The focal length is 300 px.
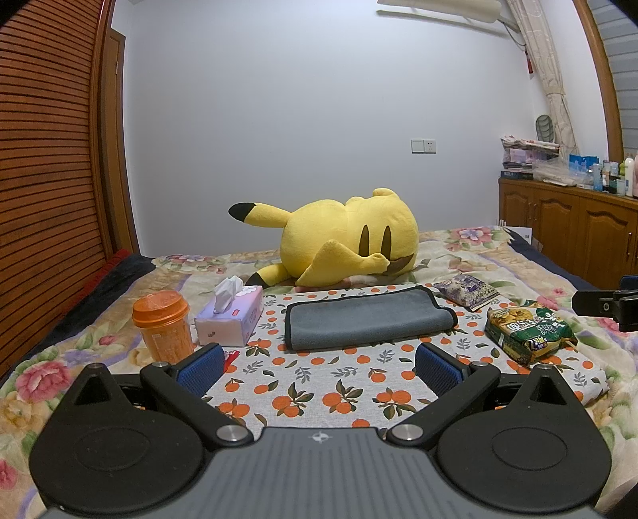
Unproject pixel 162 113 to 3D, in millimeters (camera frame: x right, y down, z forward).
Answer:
(-1025, -1055, 1508)

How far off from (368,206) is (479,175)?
1435 mm

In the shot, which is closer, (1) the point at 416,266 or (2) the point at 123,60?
(1) the point at 416,266

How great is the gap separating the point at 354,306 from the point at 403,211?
328mm

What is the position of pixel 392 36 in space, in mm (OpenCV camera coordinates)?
(460, -1562, 1422)

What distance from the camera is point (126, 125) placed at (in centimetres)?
150.3

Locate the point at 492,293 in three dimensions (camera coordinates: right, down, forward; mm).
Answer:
(377, 37, 577)

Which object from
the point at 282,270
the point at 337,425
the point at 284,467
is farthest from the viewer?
the point at 282,270

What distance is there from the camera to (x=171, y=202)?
1.71 metres

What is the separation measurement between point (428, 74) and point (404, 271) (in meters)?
1.56

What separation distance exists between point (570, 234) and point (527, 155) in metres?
0.63

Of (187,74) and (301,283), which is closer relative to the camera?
(301,283)

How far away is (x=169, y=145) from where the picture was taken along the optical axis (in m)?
1.59

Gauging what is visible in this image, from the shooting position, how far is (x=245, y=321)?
1.577 ft

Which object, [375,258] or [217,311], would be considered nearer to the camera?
[217,311]

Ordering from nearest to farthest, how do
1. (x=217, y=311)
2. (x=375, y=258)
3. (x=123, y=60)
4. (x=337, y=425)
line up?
(x=337, y=425), (x=217, y=311), (x=375, y=258), (x=123, y=60)

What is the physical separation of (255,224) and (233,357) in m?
0.41

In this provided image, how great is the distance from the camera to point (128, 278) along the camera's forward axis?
75.8 cm

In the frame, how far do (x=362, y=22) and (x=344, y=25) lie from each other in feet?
0.42

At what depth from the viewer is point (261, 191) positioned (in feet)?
5.68

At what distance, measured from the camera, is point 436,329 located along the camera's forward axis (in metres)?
0.47

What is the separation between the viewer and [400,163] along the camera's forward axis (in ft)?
5.62

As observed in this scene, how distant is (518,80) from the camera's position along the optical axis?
4.830ft
